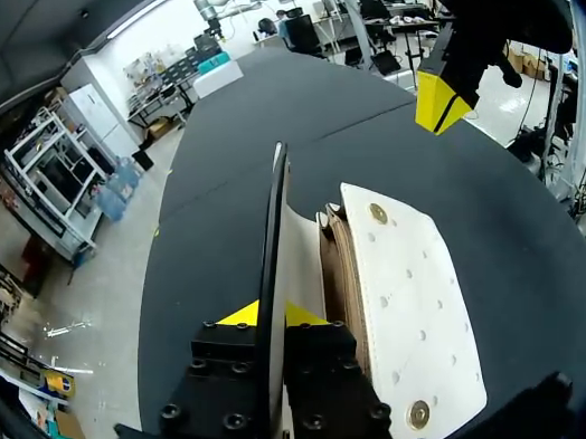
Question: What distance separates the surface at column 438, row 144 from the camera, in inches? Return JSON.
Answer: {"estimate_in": 13.4}

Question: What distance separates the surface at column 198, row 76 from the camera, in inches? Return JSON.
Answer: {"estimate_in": 154.0}

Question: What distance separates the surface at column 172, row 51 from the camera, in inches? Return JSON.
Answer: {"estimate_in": 146.5}

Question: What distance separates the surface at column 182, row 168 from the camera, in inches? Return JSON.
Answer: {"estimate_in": 25.2}

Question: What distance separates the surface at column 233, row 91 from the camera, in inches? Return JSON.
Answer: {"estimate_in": 41.5}

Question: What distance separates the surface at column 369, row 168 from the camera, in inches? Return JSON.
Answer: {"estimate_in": 14.3}

